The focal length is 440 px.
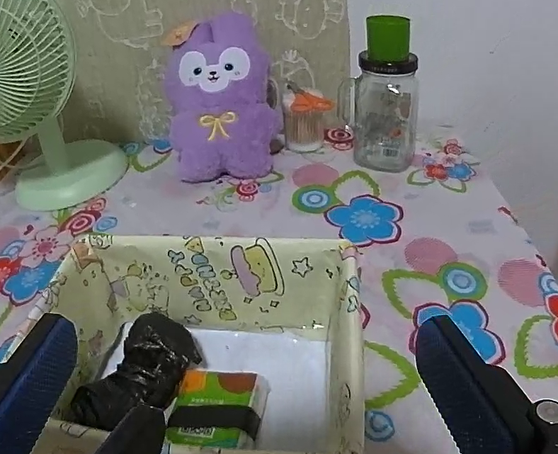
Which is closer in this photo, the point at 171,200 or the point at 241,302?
the point at 241,302

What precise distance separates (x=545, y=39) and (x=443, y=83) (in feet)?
0.656

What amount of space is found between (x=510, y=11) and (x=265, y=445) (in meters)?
0.645

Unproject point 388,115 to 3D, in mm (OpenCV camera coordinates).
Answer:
(129, -128, 486)

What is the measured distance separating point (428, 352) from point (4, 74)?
450 mm

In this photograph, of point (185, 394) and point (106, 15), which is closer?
point (185, 394)

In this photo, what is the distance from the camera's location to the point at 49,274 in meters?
0.408

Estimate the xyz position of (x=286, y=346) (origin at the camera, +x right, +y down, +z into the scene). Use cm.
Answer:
(0.6, 9.0, 31.9)

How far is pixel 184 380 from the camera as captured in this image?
0.276 meters

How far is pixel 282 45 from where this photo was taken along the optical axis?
57.4 centimetres

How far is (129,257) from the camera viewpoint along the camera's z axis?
0.296 metres

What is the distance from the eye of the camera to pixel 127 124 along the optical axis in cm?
64.0

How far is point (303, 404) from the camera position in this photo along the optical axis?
283 millimetres

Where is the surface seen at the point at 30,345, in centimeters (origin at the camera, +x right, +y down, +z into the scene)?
(-5.8, 2.9, 8.8)

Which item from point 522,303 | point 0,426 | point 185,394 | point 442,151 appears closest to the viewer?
point 0,426

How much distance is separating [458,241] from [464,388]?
1.170 feet

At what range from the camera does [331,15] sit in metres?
0.548

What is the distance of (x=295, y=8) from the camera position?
542mm

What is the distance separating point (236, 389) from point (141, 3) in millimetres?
519

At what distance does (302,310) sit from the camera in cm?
30.6

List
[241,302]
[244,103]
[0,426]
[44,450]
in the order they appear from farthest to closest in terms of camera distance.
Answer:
[244,103] → [241,302] → [44,450] → [0,426]

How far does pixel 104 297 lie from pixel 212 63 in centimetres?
32.8

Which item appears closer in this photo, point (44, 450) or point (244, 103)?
point (44, 450)
